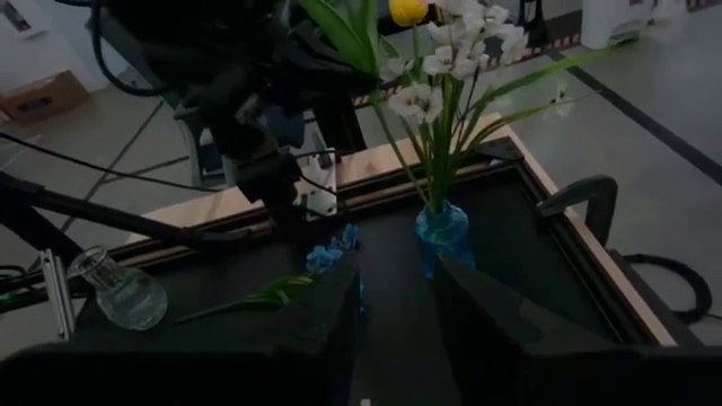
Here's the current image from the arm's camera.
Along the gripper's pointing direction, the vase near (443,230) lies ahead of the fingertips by 0.271 metres.
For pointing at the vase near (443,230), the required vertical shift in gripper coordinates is down.
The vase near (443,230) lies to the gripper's right.
